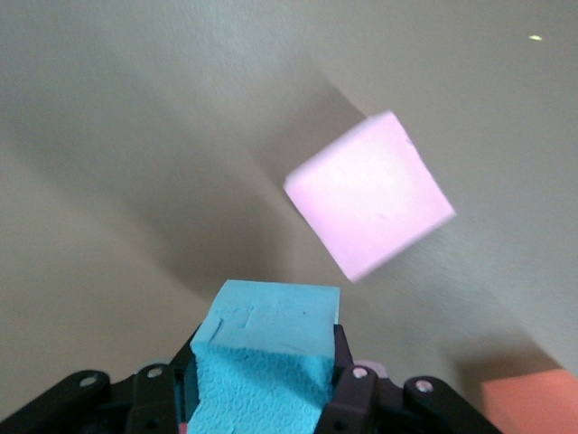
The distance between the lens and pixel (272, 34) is 21 centimeters.
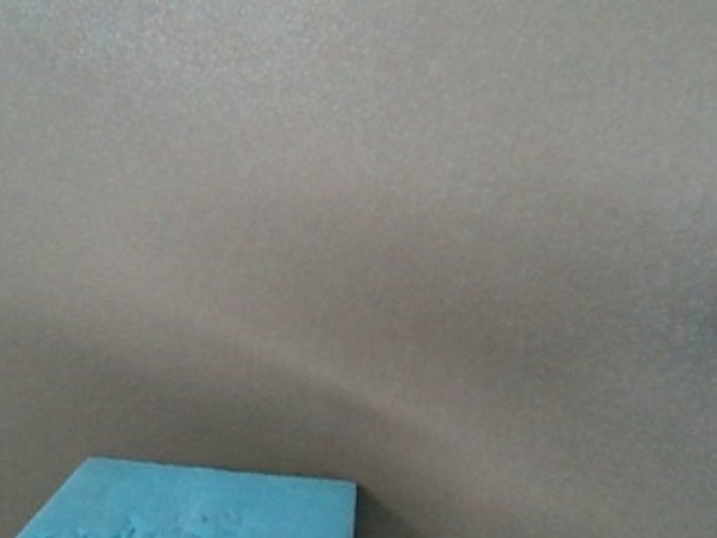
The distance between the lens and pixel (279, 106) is 16 centimeters.
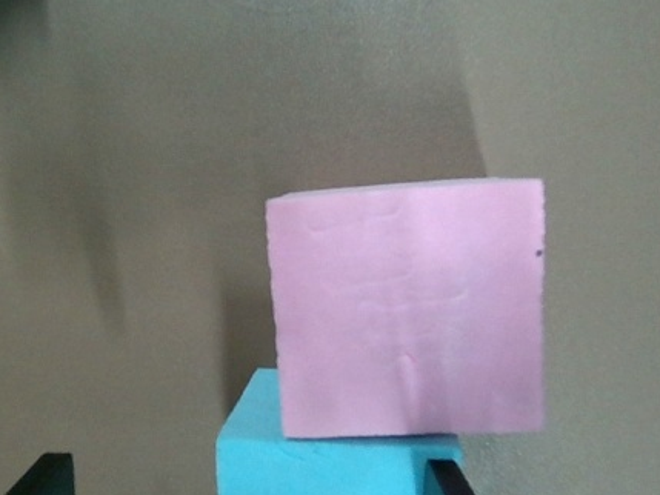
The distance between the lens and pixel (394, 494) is 15 centimeters.
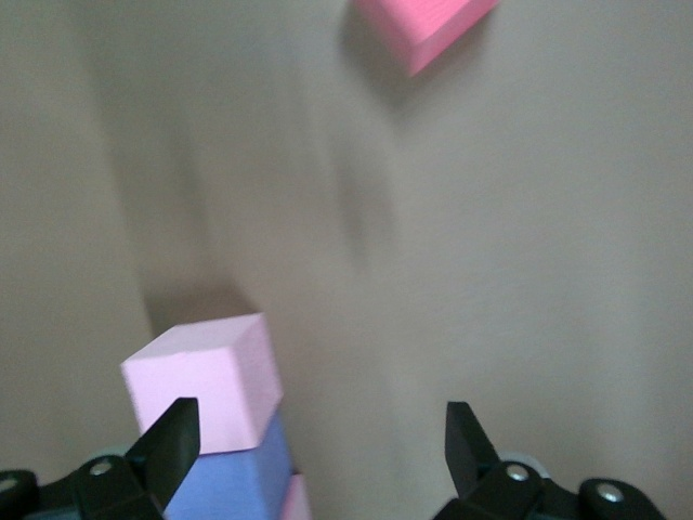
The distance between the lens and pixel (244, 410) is 22 centimeters.
